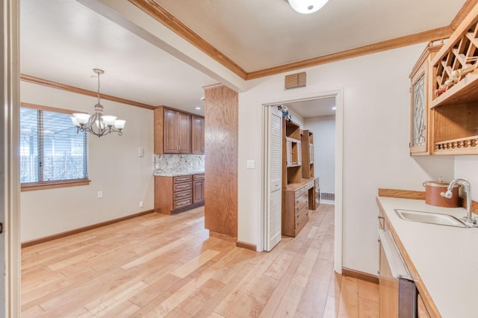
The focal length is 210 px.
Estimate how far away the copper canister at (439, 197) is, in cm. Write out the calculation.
Edges: (424, 194), (458, 194)
Real size ~ 26.9 cm
Apparent size = 458 - 424 = 34 px
Distance from the camera = focal length * real size / apparent size = 210 * 26.9 / 34 = 166.1 cm
